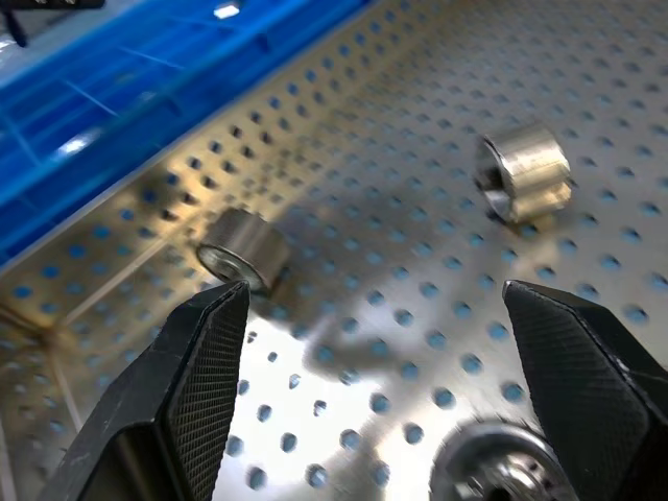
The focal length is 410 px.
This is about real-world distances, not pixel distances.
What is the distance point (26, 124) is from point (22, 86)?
0.046m

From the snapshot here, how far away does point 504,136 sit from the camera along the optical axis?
0.164 m

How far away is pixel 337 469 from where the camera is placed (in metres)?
0.131

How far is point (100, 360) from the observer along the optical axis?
0.622 feet

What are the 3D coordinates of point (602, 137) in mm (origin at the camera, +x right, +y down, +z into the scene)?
(123, -54, 183)

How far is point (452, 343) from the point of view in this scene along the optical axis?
0.146 meters

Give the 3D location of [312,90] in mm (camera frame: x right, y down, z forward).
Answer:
(-10, -103, 255)

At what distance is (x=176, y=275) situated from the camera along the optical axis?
21.1 centimetres

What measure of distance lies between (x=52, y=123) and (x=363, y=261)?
304 mm

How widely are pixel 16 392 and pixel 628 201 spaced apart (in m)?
0.275

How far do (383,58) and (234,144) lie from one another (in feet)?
0.407

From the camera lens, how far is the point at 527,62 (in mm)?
235

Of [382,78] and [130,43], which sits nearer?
[382,78]

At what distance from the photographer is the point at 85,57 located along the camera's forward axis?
1.243ft

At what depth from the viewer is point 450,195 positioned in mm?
189

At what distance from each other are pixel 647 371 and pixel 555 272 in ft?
0.315

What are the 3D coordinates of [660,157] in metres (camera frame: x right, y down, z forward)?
(0.136, -0.041, 0.167)

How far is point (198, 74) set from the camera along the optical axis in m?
0.228

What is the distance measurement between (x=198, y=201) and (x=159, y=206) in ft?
0.071

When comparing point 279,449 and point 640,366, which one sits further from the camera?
point 279,449

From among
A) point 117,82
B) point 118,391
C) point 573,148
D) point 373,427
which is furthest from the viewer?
point 117,82

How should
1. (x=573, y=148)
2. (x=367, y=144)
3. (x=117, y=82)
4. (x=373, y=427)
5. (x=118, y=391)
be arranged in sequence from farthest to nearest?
(x=117, y=82) > (x=367, y=144) > (x=573, y=148) > (x=373, y=427) > (x=118, y=391)
